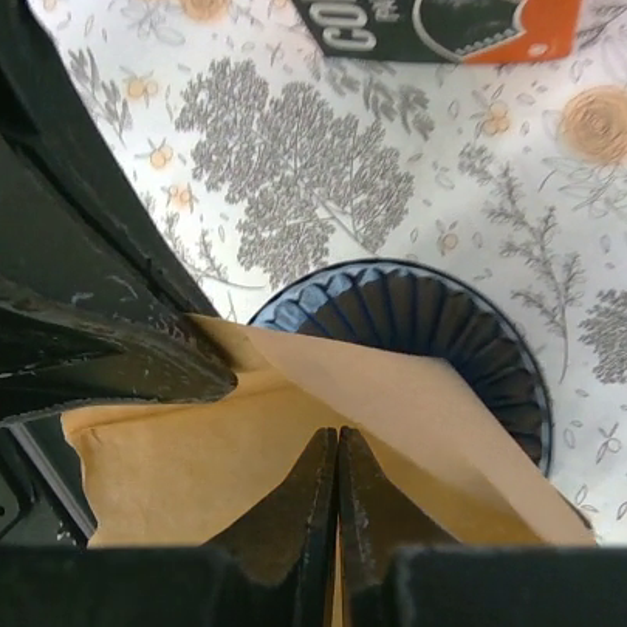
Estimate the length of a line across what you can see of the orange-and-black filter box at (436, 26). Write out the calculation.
True size ≈ 12.7 cm
Endpoints: (308, 26), (575, 26)
Size in the image = 575 - 308 = 267 px
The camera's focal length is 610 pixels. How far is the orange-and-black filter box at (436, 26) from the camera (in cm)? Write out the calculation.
Depth = focal length · true size / size in the image = 610 · 12.7 / 267 = 29.0 cm
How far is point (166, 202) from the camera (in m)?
0.36
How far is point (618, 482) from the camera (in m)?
0.30
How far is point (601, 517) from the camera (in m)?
0.30
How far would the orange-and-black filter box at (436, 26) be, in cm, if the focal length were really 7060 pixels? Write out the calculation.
Depth = focal length · true size / size in the image = 7060 · 12.7 / 267 = 335.8 cm
